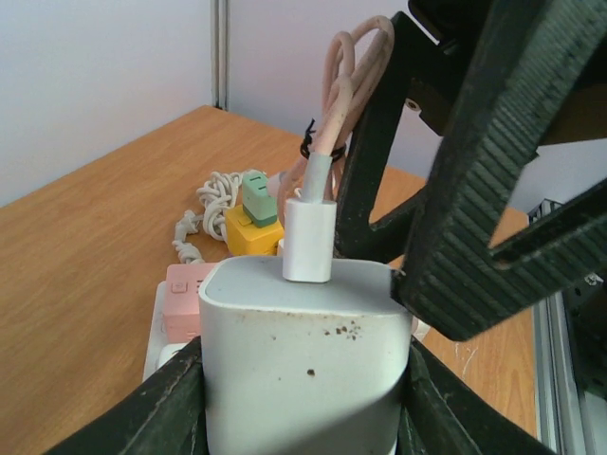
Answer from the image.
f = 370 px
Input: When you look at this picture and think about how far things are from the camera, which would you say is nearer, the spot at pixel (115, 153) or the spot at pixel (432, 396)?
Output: spot at pixel (432, 396)
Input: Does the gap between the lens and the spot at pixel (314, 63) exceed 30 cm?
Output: Yes
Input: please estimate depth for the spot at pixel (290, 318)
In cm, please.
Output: 6.5
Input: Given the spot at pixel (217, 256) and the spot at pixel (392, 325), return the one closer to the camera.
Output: spot at pixel (392, 325)
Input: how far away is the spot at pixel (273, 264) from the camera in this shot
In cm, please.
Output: 8.4
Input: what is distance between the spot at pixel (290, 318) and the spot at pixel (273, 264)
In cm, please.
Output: 2.1
